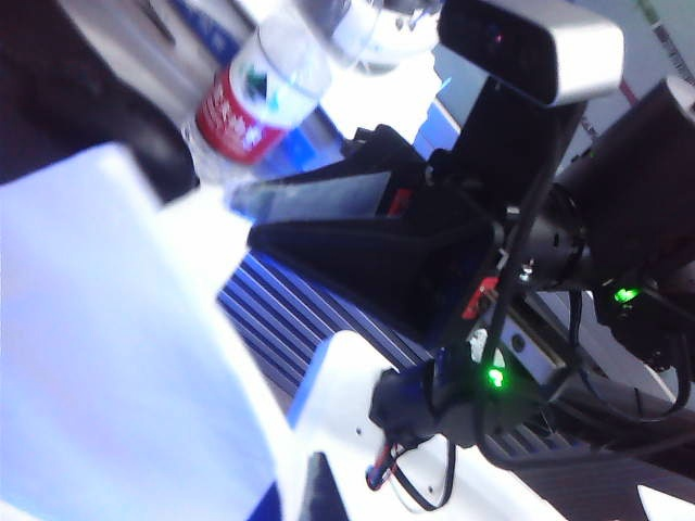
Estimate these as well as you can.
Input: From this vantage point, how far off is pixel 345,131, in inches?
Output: The range from the camera to pixel 345,131 is 16 inches.
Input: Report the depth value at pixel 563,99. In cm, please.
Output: From where the picture was taken, pixel 563,99 is about 16 centimeters away.
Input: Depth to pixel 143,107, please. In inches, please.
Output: From the lens, pixel 143,107 is about 14 inches away.
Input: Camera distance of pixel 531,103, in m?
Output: Pixel 531,103 sits 0.18 meters from the camera.
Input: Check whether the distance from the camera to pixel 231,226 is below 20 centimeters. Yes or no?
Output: no
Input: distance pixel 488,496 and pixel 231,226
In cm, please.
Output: The Euclidean distance from pixel 488,496 to pixel 231,226 measures 37 centimeters.
